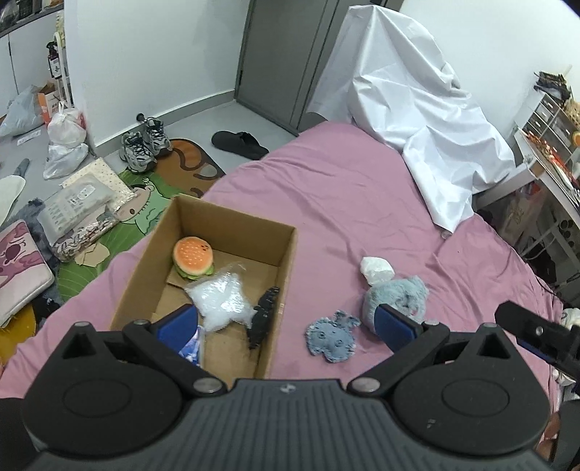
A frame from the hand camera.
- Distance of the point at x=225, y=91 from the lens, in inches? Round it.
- 55 inches
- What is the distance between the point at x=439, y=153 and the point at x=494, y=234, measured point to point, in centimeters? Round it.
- 27 centimeters
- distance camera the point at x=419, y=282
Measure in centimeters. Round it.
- 33 centimeters
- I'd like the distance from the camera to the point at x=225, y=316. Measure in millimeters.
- 291 millimeters
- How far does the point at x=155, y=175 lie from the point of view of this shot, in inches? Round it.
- 40 inches
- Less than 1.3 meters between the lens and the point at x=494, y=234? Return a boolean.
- true
